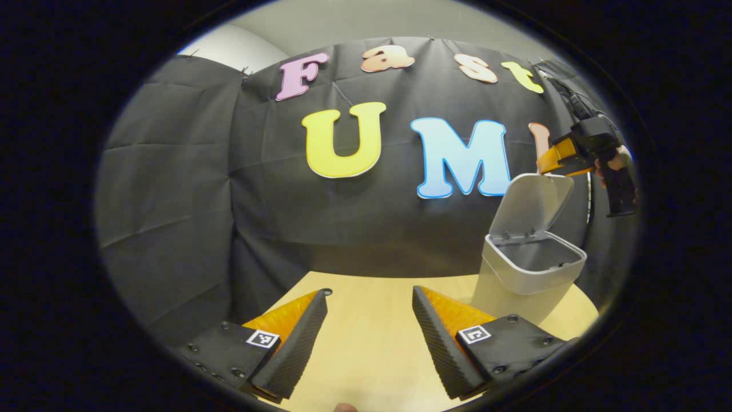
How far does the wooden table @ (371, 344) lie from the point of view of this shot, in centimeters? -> 36.7
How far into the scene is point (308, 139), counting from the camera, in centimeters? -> 65.2
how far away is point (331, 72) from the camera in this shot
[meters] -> 0.578
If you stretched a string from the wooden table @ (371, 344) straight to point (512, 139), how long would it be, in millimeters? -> 929
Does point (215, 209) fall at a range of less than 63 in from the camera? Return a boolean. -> true
